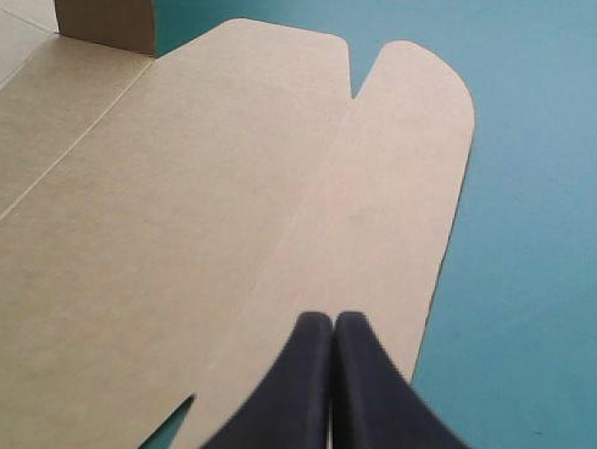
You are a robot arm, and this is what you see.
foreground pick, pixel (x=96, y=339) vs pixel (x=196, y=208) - Pixel (x=96, y=339)
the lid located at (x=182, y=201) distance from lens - 412 mm
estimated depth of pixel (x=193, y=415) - 299 mm
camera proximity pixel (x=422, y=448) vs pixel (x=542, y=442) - Pixel (x=422, y=448)
